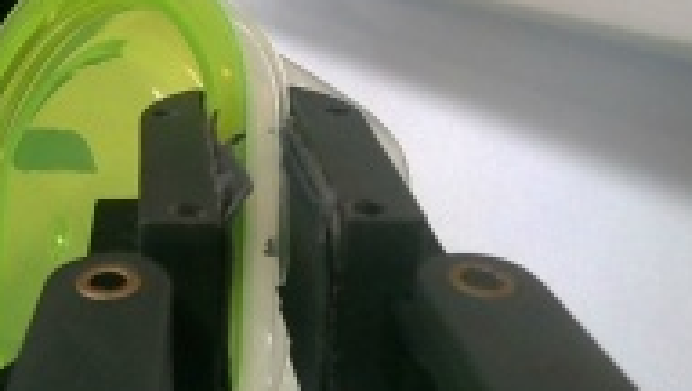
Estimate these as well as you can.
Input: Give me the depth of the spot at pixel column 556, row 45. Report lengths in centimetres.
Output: Approx. 30.3cm.
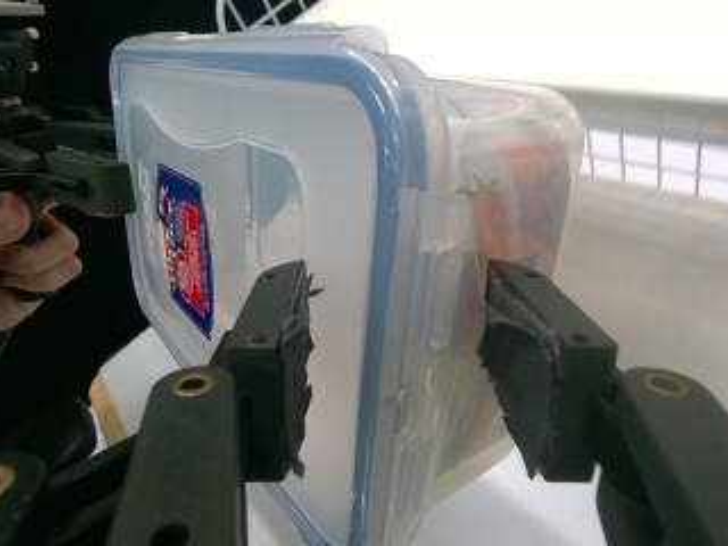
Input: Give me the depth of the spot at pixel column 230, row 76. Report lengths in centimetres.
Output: Approx. 13.7cm.
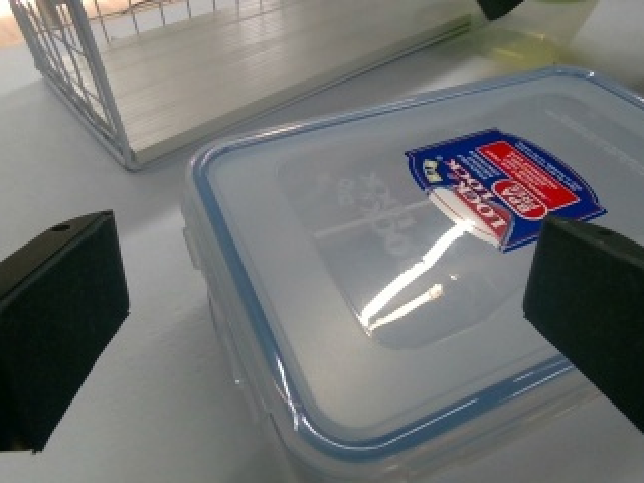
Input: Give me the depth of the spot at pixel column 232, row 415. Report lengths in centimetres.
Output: Approx. 16.1cm.
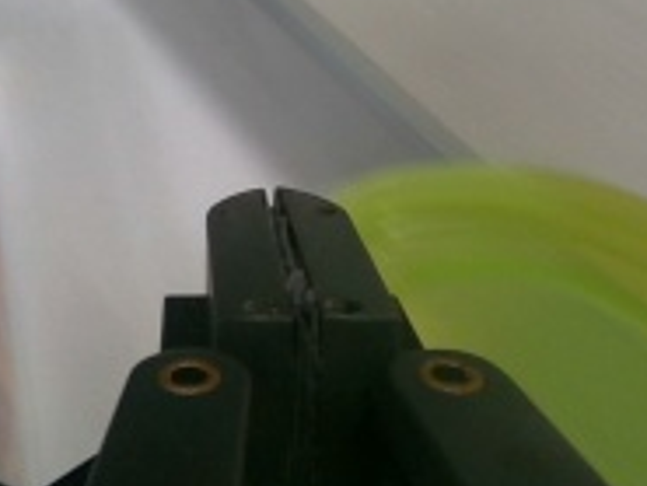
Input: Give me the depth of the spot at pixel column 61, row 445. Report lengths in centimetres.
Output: Approx. 17.6cm.
